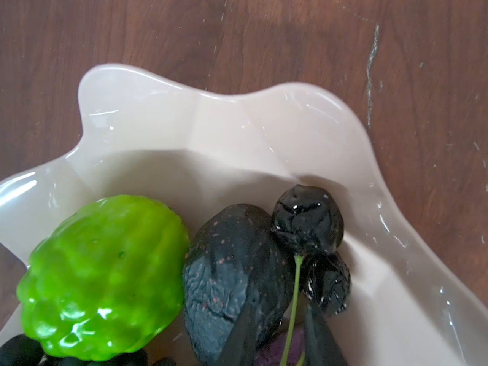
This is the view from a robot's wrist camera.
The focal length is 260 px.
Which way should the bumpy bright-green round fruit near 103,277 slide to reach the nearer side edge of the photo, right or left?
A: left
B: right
A
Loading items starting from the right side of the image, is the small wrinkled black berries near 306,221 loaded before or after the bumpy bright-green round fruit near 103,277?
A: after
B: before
B
